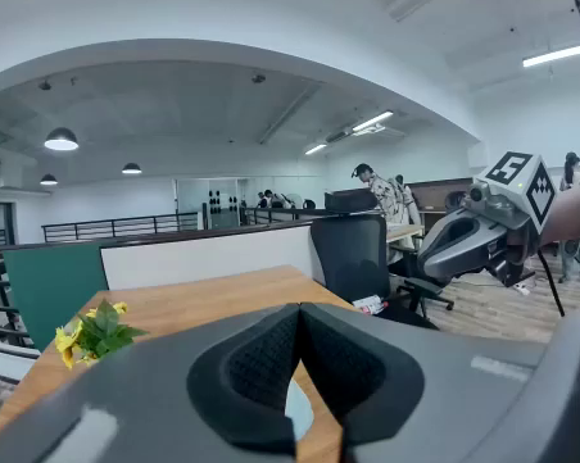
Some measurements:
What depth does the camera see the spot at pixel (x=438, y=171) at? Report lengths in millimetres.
3483
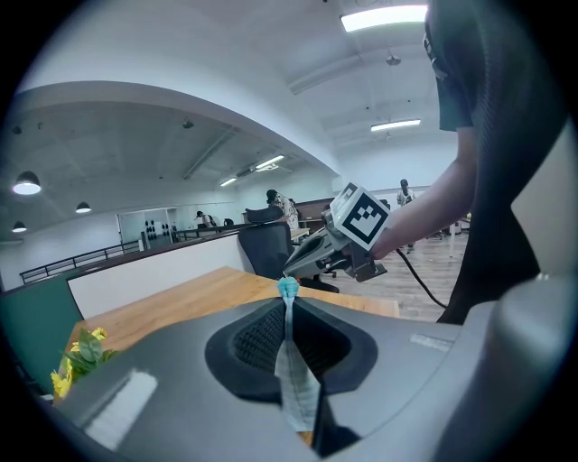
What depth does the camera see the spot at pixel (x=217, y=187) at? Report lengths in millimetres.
5380
